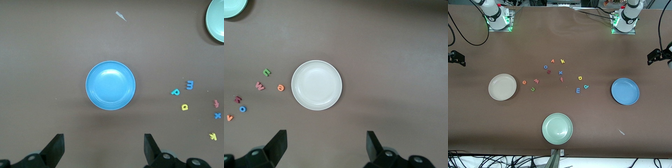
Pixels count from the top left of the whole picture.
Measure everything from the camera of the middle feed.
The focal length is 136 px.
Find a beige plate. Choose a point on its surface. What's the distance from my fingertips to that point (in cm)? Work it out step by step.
Where the fingertips would meet: pixel (327, 133), depth ≈ 16.4 cm
Beige plate: pixel (317, 85), depth ≈ 54.7 cm
Forward = object depth - fingertip depth = 54.7 - 16.4 = 38.3 cm
Right of the fingertips ≈ -6.8 cm
Down from the fingertips ≈ -5.7 cm
Distance = √(forward² + right² + down²) = √(38.3² + (-6.8)² + (-5.7)²) = 39.3 cm
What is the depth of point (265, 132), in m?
0.590
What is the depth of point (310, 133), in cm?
58.6
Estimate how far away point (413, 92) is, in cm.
54.7
